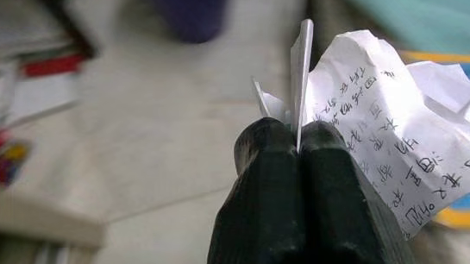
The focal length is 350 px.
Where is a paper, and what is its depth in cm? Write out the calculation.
Location: (415, 125)
Opposite edges: (334, 39), (468, 192)
Span in pixels = sqrt((468 - 334)^2 + (192 - 39)^2) = 203 px
Actual span ≈ 6.1 cm
Depth = focal length * actual span / span in pixels = 350 * 6.1 / 203 = 10.5 cm
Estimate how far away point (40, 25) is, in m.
0.899
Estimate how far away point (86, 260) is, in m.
0.722
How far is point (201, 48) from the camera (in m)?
0.953
